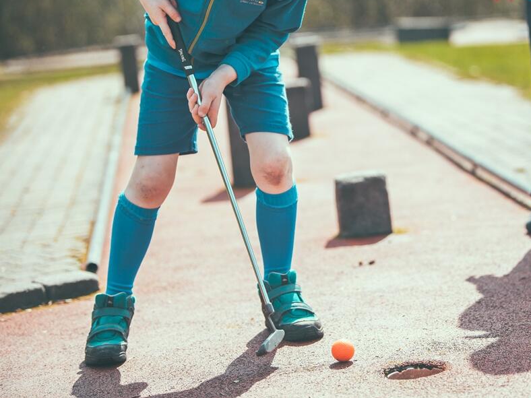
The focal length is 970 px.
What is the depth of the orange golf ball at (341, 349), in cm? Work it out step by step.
Opposite edges: (330, 350), (355, 350)
True span: about 9.4 cm
Span in the image = 355 - 330 = 25 px
Distance from the camera = focal length * true span / span in the image = 970 * 9.4 / 25 = 364.7 cm
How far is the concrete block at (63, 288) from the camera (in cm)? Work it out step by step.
Opposite edges: (43, 289), (98, 280)
True span: about 30.2 cm
Span in the image = sqrt((98 - 43)^2 + (289 - 280)^2) = 56 px
Distance from the camera = focal length * true span / span in the image = 970 * 30.2 / 56 = 523.1 cm
